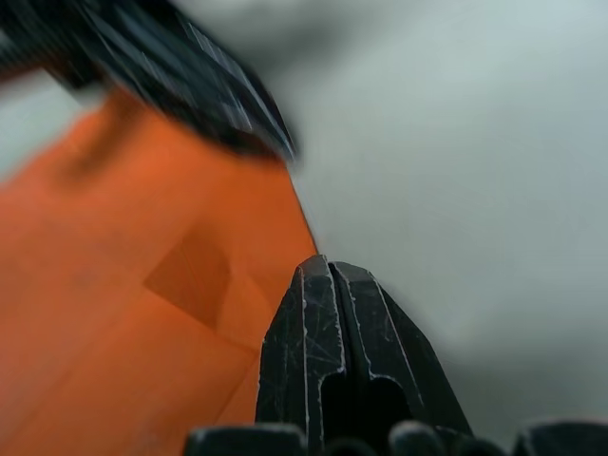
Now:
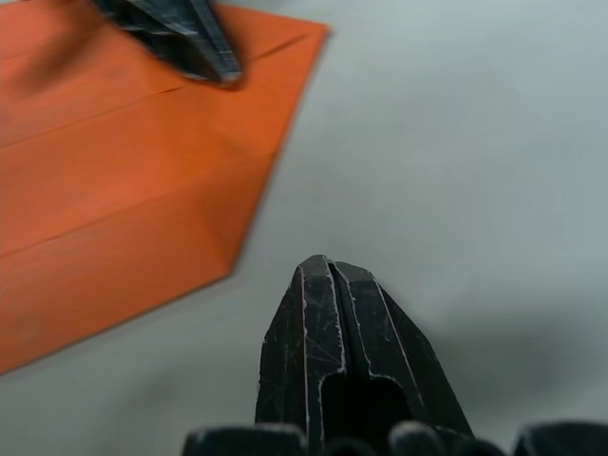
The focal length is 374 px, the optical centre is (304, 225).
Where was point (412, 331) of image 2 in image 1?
on the gripper
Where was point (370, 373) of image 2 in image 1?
on the gripper
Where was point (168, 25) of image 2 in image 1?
moved
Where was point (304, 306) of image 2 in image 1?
on the gripper
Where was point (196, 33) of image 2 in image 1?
moved
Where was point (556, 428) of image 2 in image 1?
on the gripper
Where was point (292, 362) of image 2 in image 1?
on the gripper
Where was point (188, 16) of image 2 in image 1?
moved
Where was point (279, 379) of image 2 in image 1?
on the gripper
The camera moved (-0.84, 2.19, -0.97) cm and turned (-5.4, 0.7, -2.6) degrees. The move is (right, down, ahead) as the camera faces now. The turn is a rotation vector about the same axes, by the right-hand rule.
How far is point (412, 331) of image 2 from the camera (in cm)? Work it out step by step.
Same point in image 1: it moves with the camera, so can't triangulate
Estimated depth ~ 6.7 cm
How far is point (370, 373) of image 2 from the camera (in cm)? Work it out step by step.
Same point in image 1: it moves with the camera, so can't triangulate
Estimated depth ~ 5.8 cm
